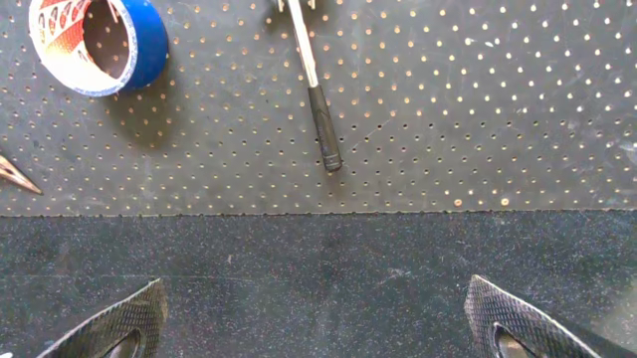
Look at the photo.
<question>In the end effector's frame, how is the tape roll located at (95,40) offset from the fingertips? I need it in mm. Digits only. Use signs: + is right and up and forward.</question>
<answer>-219, 47, 262</answer>
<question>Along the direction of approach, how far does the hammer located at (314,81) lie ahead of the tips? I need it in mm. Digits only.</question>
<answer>242</answer>
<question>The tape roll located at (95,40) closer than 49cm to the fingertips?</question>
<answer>yes</answer>
